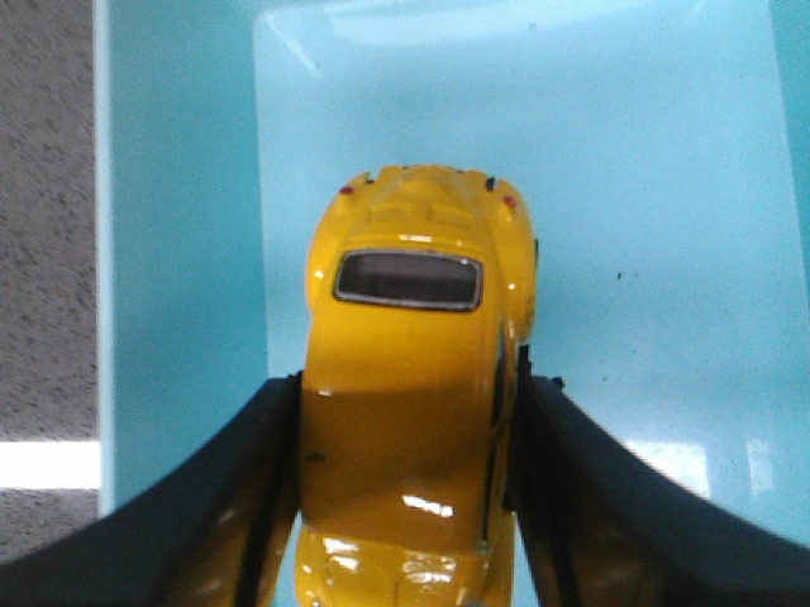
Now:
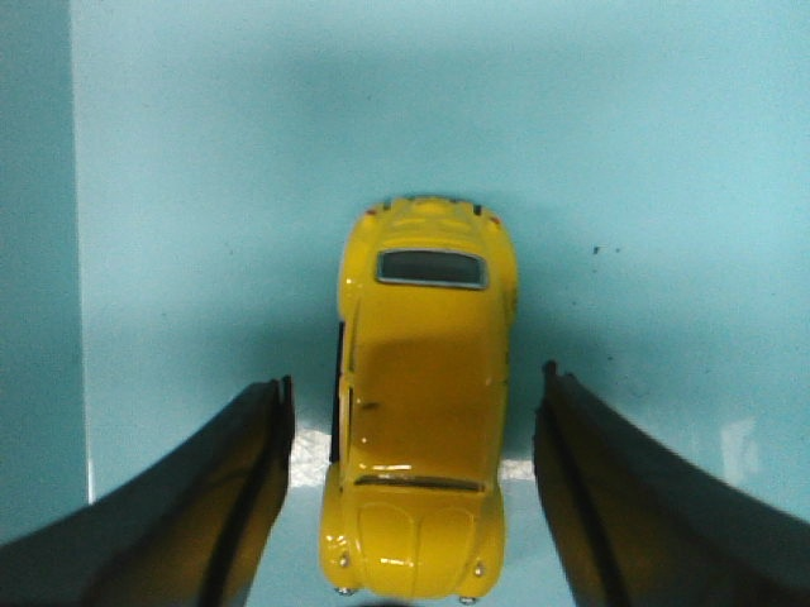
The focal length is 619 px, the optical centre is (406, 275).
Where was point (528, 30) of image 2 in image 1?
[560, 138]
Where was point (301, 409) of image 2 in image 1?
hidden
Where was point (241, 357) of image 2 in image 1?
hidden
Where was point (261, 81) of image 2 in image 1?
hidden
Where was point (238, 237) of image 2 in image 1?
hidden
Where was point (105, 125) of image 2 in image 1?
[284, 216]
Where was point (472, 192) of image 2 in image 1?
hidden
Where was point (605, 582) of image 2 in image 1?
on the gripper
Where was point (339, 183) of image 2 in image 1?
hidden
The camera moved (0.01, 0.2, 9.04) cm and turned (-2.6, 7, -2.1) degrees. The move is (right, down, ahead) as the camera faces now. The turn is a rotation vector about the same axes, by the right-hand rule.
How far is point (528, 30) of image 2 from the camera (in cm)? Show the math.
Match in image 1: (560, 138)
Lens distortion: small
Without the rotation = (560, 138) rotated by (2.6, -7, 2.1) degrees = (488, 116)
Disparity in y = 116 − 30 = 86 px
Pixels from centre = 116 − 275 = -159 px
Depth = (focal length × move down − pixels from centre × move ahead) ÷ disparity = (619 × 0.2 − (-159) × 9.04) ÷ 86 = (123.8 − (-1437.36)) ÷ 86 = 1561.16 ÷ 86 = 18.2 cm
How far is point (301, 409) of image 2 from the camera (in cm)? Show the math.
Match in image 1: hidden, so can't triangulate
Depth by eye ≈ 18.2 cm
